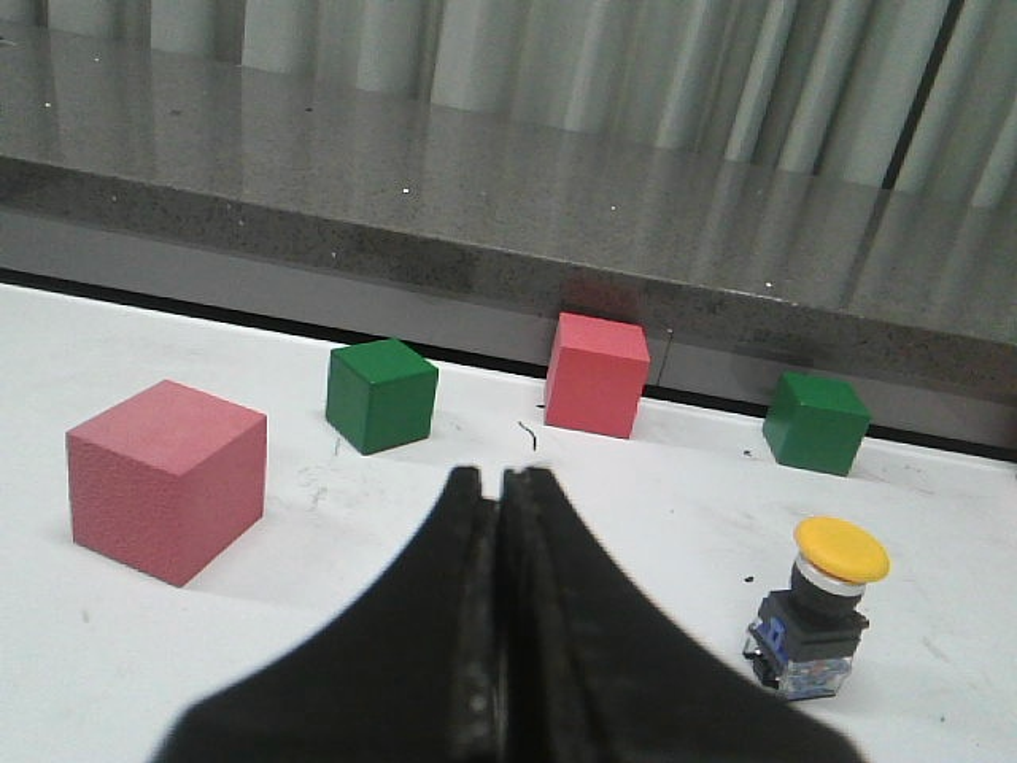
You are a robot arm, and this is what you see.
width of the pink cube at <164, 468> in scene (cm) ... 9.3
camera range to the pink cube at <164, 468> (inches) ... 12.8
